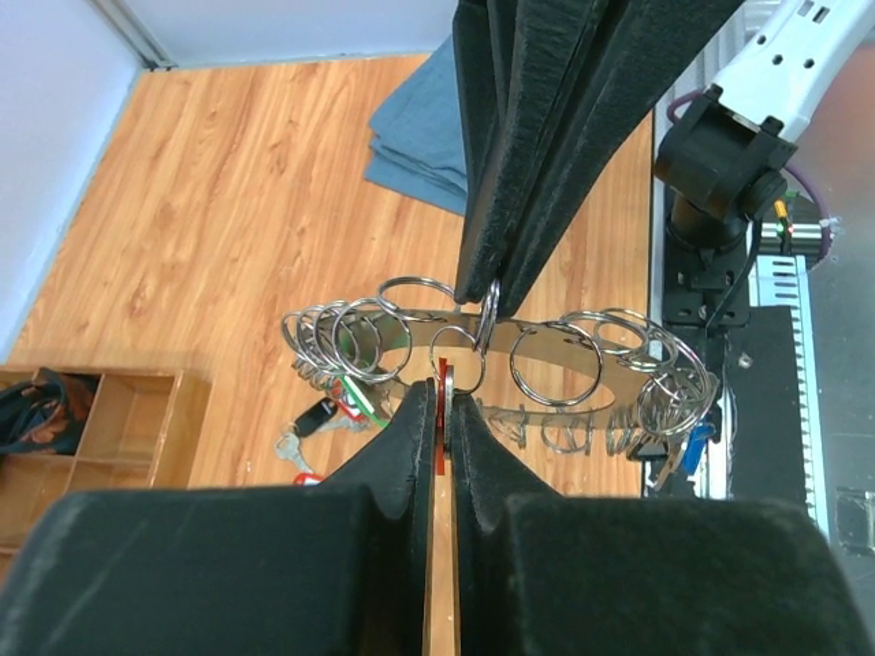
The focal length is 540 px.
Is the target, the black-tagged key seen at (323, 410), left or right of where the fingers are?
That's left.
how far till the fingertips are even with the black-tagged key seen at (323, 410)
Around 18.4 centimeters to go.
